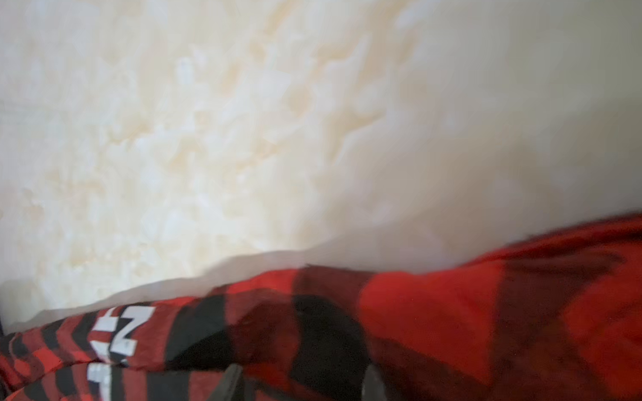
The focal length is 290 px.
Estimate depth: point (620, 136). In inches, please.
3.2 in
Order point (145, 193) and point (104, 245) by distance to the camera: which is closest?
Point (145, 193)
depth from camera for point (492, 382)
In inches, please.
3.1 in
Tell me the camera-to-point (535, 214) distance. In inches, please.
3.6 in
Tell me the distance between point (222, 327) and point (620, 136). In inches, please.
5.9 in
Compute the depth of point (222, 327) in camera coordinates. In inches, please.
5.0 in
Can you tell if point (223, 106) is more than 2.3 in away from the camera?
Yes
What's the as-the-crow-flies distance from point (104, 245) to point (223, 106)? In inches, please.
6.2 in
